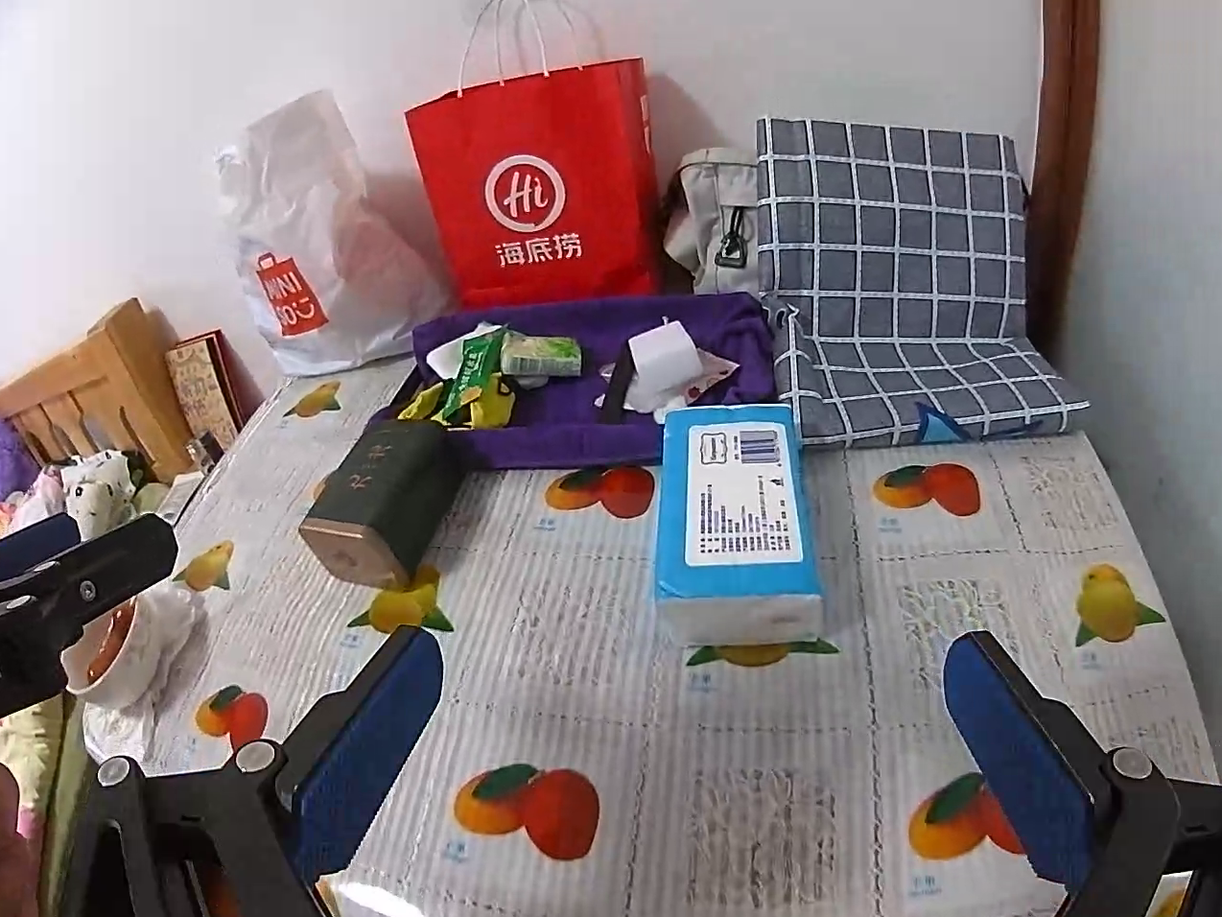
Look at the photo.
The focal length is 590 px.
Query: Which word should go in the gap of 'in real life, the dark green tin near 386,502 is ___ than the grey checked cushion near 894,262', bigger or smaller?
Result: smaller
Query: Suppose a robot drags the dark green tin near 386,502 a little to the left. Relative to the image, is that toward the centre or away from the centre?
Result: away from the centre
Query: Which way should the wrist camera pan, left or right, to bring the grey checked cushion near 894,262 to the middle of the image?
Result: right
